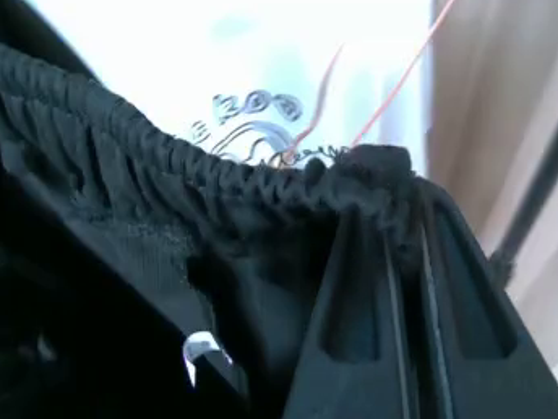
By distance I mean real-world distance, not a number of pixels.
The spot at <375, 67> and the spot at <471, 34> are 0.13m apart.
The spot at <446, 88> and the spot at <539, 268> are 0.40m apart.
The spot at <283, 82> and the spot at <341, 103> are 0.07m apart.
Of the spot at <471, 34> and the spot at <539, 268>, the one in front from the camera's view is the spot at <471, 34>.
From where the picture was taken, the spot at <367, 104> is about 0.61m away.
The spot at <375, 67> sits 0.57m from the camera.
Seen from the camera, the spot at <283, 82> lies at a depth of 0.58m.
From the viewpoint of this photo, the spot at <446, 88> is 0.66m away.
